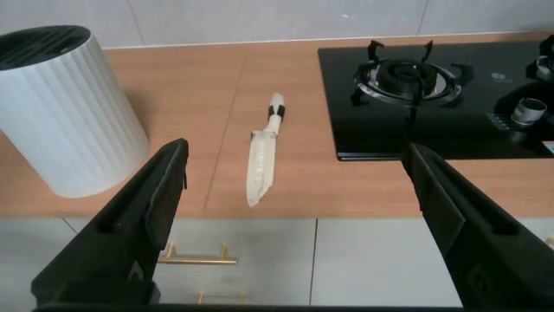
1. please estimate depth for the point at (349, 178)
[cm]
About 43.7 cm.
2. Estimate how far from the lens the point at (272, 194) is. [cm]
About 41.7 cm.
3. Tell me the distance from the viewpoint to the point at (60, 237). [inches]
About 19.1 in.
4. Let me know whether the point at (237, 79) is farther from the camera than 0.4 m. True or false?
True.
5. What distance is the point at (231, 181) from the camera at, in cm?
About 43.7 cm.
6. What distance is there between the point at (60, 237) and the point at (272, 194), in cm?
About 38.3 cm.
